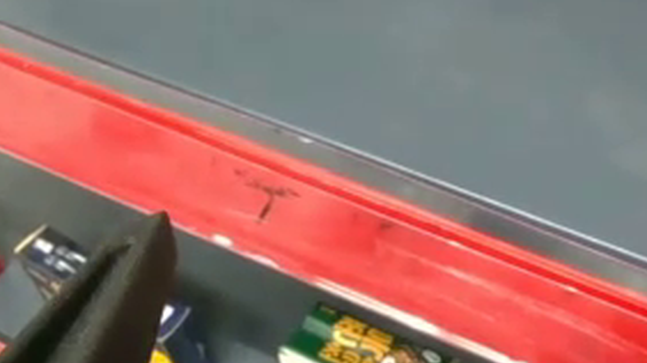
Say the depth of point (294, 97). [mm] Just the number.
=> 275
point (402, 297) further than 120 millimeters from cam
True or false?
=> true
Between point (521, 173) and point (193, 205), what's closest to the camera?
=> point (521, 173)
distance from camera to point (125, 42) in mm? Just the number.
=> 297
